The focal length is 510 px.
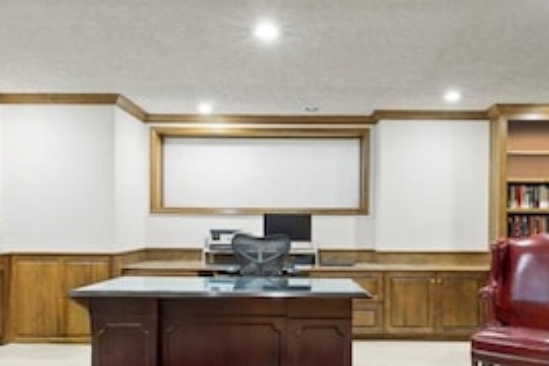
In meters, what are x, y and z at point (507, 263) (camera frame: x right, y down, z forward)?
(1.94, 0.68, 4.08)

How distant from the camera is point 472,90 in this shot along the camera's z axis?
496cm

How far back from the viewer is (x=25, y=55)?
14.2 ft

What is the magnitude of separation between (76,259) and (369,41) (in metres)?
3.61

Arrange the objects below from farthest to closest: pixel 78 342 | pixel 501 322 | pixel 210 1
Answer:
pixel 78 342 → pixel 501 322 → pixel 210 1

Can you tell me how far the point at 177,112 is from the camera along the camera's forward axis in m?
6.15

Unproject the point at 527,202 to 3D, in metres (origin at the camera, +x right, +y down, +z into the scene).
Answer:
(2.85, 0.24, 5.56)

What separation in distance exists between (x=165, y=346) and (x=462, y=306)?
332 centimetres

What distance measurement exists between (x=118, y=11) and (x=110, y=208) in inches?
98.2

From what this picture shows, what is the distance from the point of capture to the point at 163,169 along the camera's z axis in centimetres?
633

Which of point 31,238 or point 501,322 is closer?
point 501,322

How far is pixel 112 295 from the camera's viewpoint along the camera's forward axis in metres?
3.26

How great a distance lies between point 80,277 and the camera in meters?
5.32

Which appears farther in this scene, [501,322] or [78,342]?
[78,342]

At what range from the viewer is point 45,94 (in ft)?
18.0

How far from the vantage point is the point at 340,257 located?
598 centimetres

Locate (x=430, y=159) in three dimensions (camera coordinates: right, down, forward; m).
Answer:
(1.78, -0.23, 5.74)

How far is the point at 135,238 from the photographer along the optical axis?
5931 millimetres

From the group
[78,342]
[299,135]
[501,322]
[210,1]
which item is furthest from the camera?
[299,135]

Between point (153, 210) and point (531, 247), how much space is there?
4.18 metres

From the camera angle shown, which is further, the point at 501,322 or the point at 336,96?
the point at 336,96

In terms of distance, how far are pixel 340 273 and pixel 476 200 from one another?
70.0 inches

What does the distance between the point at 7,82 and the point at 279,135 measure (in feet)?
9.16
